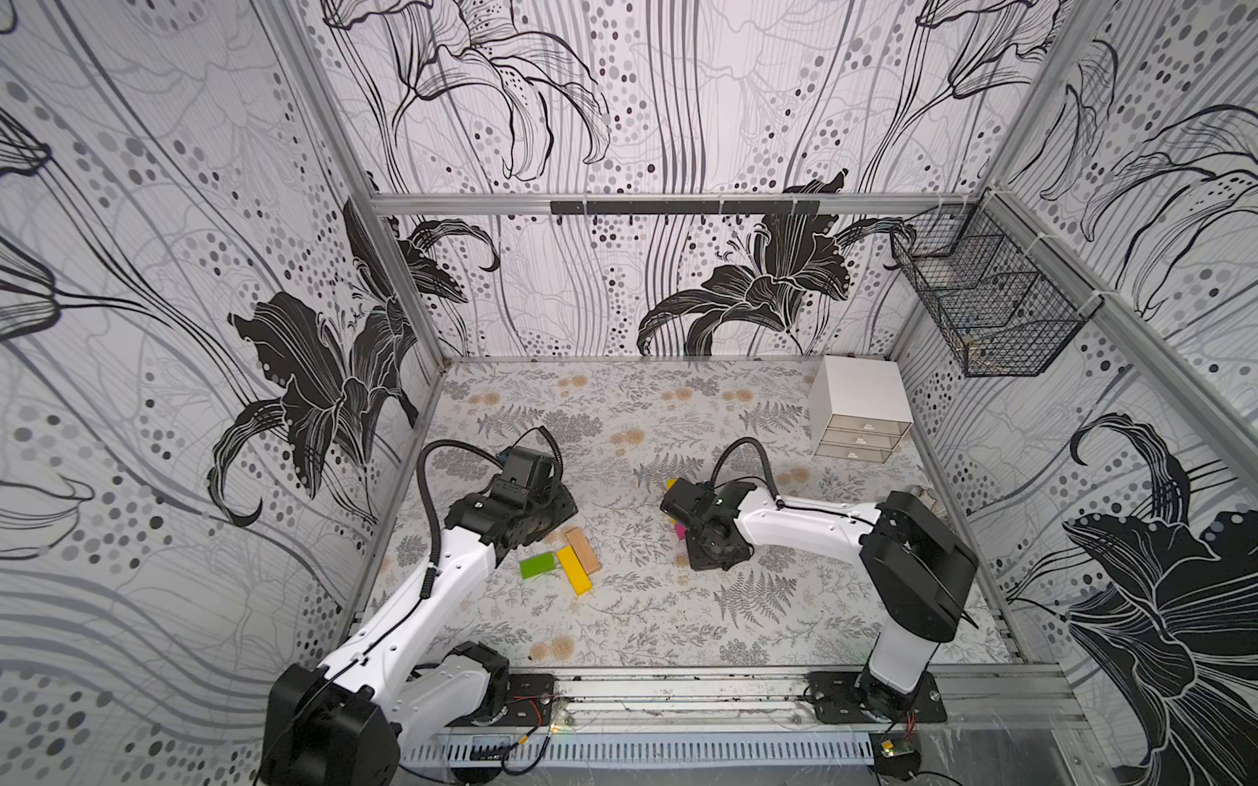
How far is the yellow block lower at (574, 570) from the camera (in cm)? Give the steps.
Edges: (561, 548), (586, 593)
True span ≈ 9.4 cm
Span in the image = √((586 − 561)² + (593 − 548)²) = 51 px
Focal length ≈ 480 px
Depth = focal length × true span / span in the image = 480 × 9.4 / 51 = 88.5 cm
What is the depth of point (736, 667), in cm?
78.6
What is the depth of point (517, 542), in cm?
59.1
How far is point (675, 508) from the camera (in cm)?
73.6
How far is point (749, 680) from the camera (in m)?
0.78
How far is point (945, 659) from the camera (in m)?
0.79
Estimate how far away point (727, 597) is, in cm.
85.8
